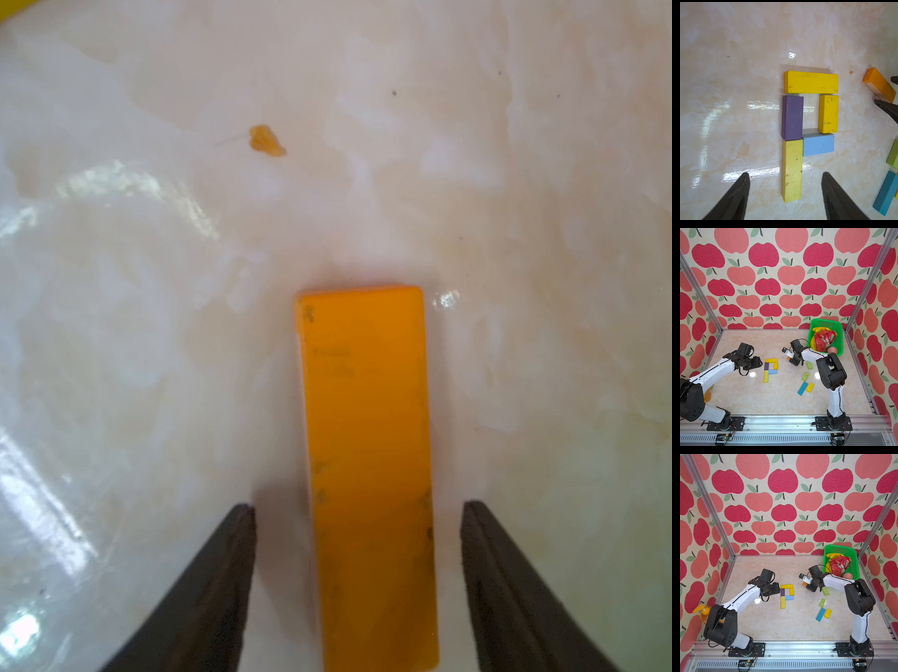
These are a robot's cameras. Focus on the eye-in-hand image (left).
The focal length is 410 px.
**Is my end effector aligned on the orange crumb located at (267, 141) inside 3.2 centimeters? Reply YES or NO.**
NO

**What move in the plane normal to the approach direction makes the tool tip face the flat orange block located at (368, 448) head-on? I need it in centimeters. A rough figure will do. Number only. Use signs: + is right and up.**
0, 2

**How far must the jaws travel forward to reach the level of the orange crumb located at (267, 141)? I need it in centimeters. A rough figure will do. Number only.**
4

